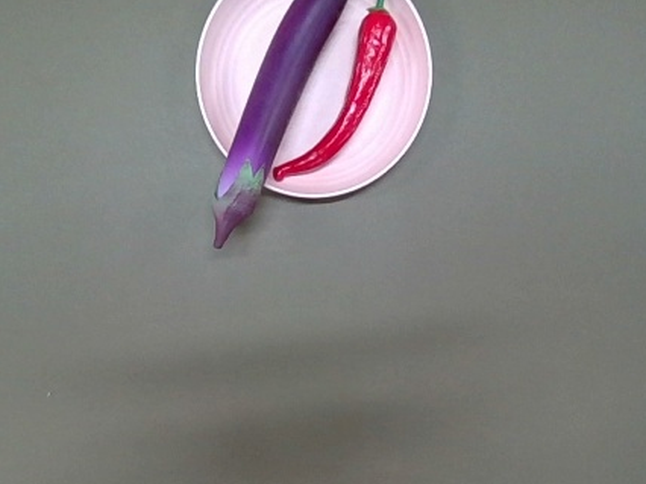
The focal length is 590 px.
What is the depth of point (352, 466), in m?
0.576
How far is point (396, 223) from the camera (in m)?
0.535
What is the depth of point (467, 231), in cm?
53.6
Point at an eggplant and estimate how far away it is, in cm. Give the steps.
Pixel: (282, 88)
Edges: (250, 90), (293, 109)
Size in the image = sqrt((293 - 250)**2 + (109 - 90)**2) = 47 px
Physical size ~ 3.8 cm
Distance from the camera = focal length * physical size / size in the image = 590 * 3.8 / 47 = 47.7 cm
